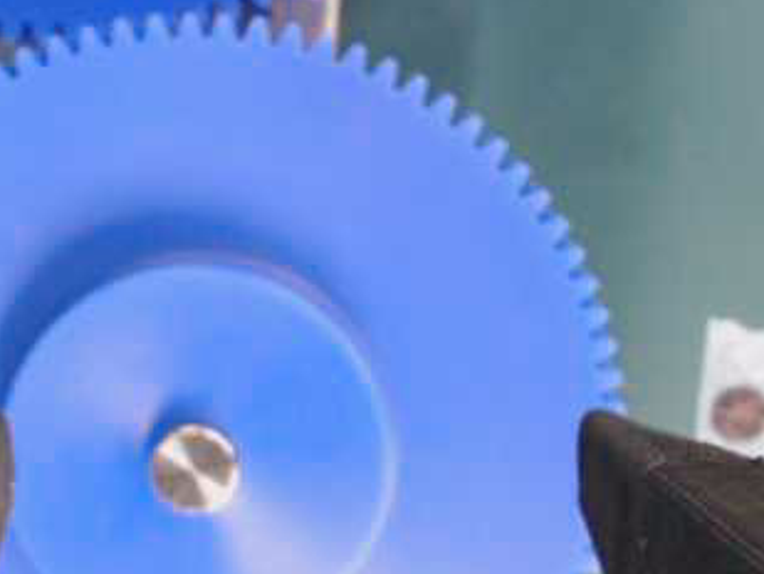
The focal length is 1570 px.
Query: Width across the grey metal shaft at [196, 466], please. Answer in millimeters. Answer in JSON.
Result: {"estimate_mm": 10}
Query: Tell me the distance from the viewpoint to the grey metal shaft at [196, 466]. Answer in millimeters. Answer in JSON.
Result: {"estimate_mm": 190}
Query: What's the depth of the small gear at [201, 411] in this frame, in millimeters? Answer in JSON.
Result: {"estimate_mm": 191}
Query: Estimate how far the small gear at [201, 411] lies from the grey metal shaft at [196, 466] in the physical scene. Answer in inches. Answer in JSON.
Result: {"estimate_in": 0.3}
